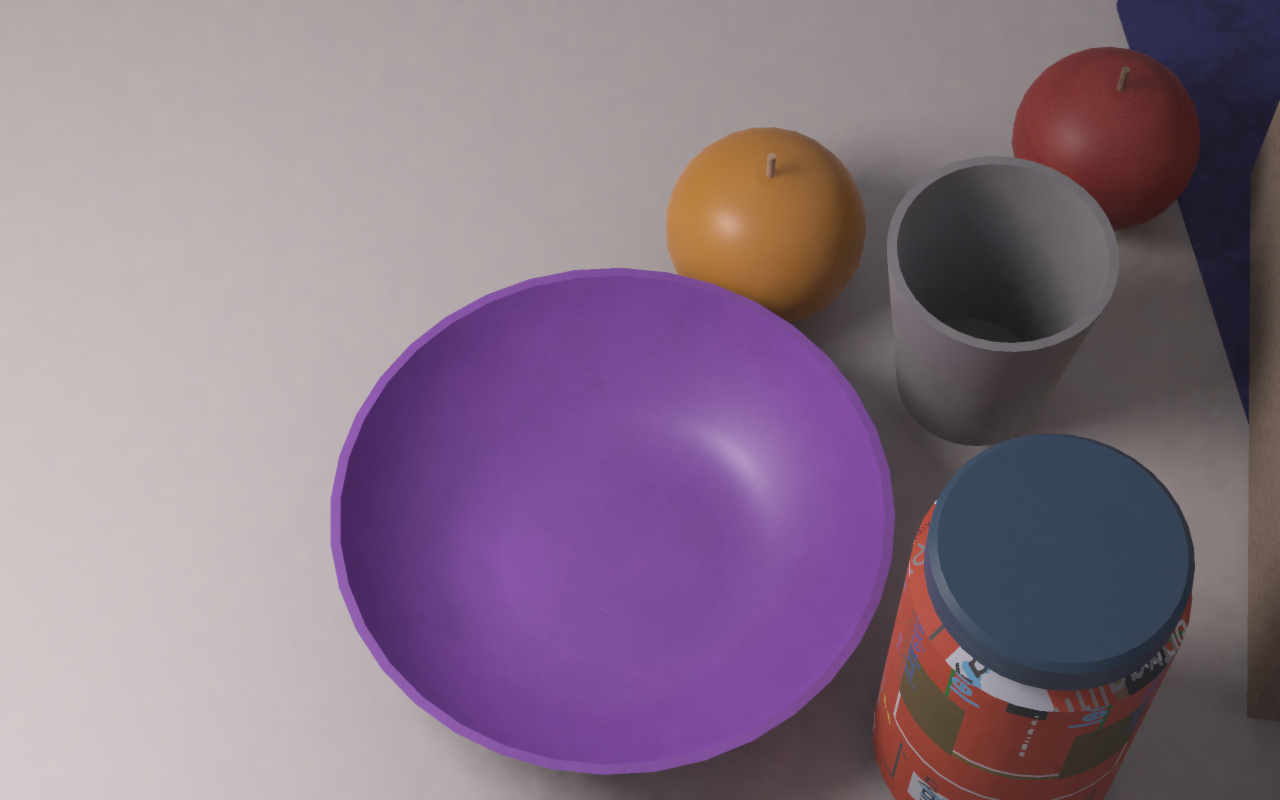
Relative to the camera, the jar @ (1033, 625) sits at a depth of 59.6 centimetres.
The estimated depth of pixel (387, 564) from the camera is 73.1 centimetres.
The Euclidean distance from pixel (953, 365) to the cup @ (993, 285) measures 6.7 centimetres.
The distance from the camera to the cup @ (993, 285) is 77.9 centimetres.
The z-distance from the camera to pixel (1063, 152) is 77.4 centimetres.
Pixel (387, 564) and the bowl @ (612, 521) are 7.4 centimetres apart.
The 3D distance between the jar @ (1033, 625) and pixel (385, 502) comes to 22.8 centimetres.
